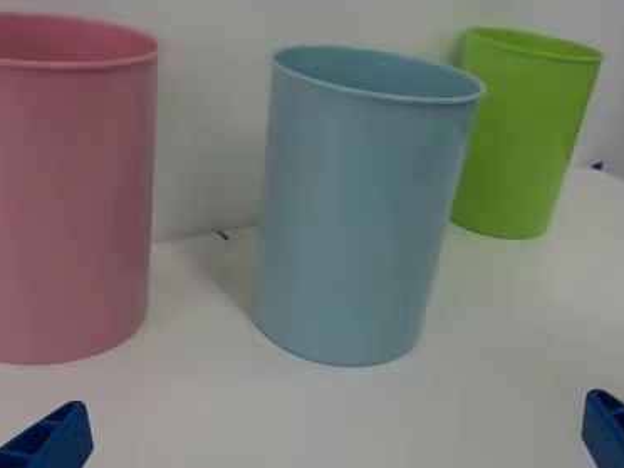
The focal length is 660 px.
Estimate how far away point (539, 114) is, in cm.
73.7
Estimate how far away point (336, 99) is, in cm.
43.9
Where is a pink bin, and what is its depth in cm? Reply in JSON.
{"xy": [44, 185], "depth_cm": 43.1}
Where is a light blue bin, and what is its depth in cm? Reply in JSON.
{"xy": [361, 203], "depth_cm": 46.9}
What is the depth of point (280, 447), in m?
0.444
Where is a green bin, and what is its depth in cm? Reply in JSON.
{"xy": [522, 128], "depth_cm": 74.5}
